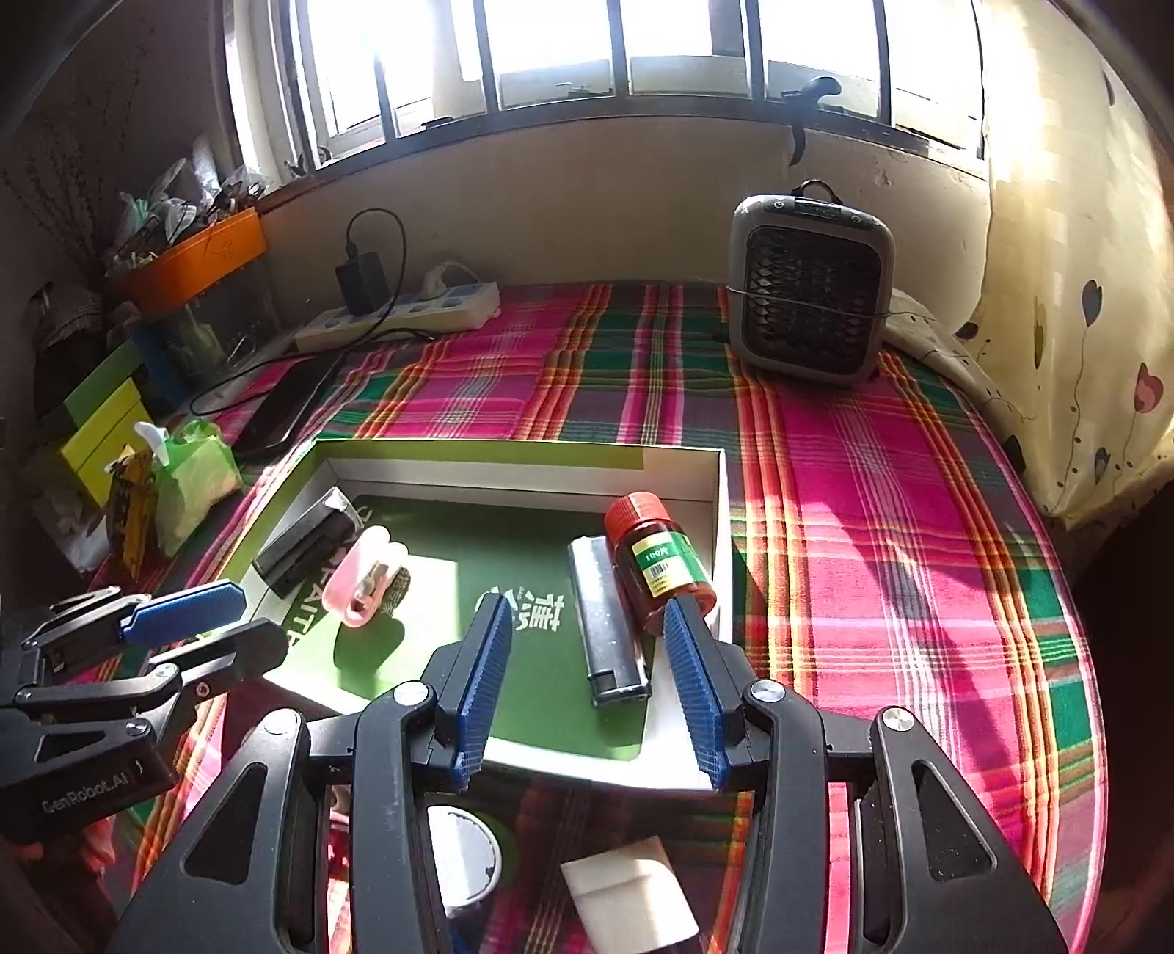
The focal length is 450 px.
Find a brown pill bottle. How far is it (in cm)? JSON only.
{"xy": [654, 558], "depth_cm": 16.8}
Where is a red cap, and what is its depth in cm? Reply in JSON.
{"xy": [633, 508], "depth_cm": 18.9}
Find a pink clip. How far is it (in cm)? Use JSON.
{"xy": [356, 588], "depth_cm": 18.3}
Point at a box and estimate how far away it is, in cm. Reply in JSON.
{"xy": [503, 508], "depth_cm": 23.8}
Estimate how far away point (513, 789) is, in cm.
13.9
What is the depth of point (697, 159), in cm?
35.2
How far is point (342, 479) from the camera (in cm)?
26.9
